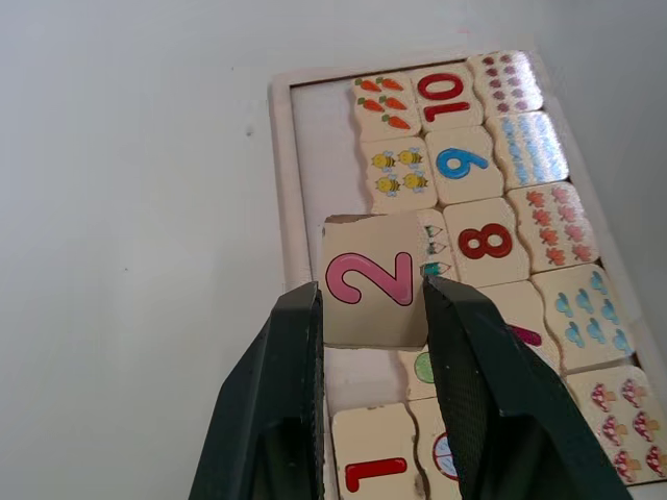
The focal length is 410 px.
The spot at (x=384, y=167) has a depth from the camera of 176 mm.
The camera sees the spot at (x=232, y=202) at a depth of 180 mm.
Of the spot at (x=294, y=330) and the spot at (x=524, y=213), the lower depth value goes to the spot at (x=294, y=330).
